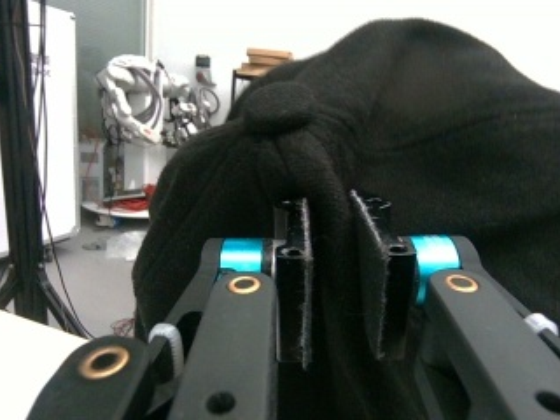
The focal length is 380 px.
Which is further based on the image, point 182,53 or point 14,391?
point 182,53

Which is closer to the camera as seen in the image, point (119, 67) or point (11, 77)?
point (11, 77)

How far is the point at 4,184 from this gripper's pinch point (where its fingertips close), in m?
1.55

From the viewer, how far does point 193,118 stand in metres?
3.23

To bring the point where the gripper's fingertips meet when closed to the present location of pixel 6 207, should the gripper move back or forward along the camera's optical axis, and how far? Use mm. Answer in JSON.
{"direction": "forward", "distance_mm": 1244}

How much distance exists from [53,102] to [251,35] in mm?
1606

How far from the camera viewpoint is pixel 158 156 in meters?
3.19

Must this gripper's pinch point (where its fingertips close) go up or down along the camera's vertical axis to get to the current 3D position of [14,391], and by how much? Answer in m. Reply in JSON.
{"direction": "down", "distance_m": 0.230}

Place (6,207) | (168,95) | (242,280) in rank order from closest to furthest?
(242,280)
(6,207)
(168,95)

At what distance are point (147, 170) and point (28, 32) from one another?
6.328 feet

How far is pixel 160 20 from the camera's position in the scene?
3.30m

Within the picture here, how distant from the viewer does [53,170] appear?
2.34m

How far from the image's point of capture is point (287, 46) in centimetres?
302.5

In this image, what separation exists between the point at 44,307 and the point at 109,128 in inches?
71.02

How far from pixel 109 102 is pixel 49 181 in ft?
2.38

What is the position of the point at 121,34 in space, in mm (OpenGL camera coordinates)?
(-1294, 1440, -3121)

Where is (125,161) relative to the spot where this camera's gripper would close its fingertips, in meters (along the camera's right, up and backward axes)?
(-1.287, 0.404, -3.050)

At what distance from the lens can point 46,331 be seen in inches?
24.72

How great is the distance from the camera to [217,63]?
10.666ft

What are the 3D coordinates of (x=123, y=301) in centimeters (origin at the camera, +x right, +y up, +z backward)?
(-80.1, -47.1, -196.1)

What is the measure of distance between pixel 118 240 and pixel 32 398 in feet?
7.69

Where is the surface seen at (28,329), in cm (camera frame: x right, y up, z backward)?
(-41.1, -19.7, -62.8)

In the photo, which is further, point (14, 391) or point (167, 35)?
point (167, 35)

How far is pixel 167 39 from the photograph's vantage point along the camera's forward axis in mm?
3323

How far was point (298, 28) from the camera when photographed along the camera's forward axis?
2.96 metres

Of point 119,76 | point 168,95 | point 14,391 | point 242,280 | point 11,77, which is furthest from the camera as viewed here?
point 168,95

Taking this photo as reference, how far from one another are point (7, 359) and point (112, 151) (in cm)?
279.3
